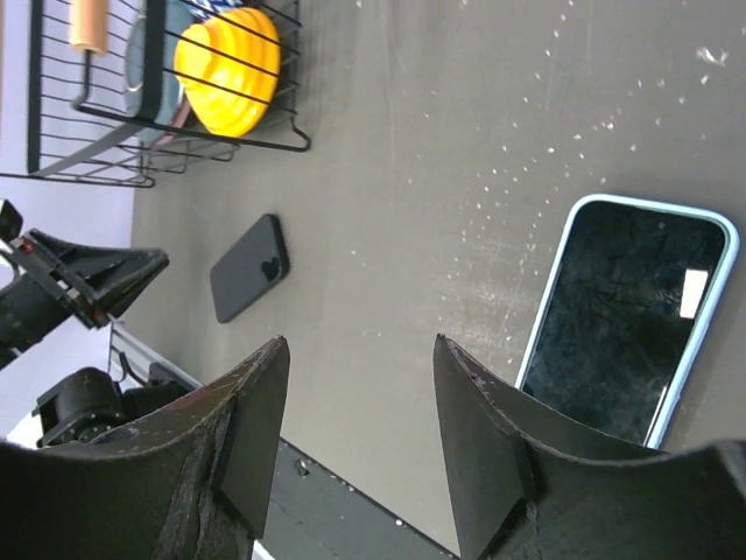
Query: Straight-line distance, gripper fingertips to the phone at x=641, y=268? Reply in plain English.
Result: Right now, the phone at x=641, y=268 is 0.155 m from the gripper tips.
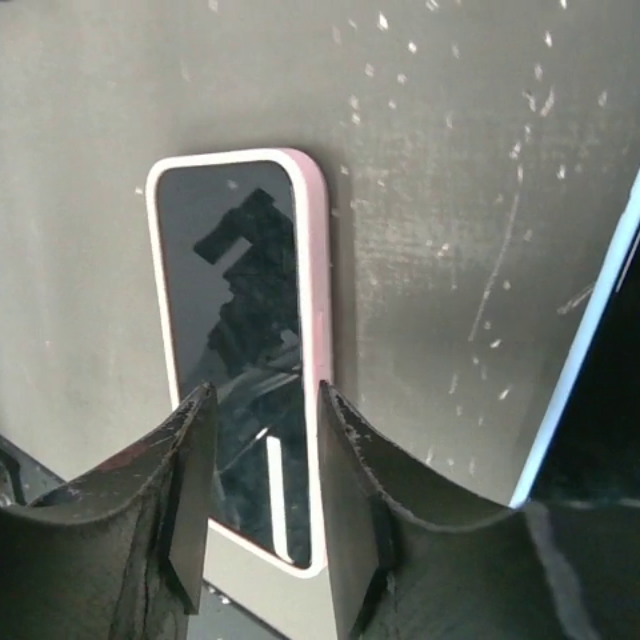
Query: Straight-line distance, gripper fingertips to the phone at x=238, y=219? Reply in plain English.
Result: Right now, the phone at x=238, y=219 is 0.058 m from the gripper tips.
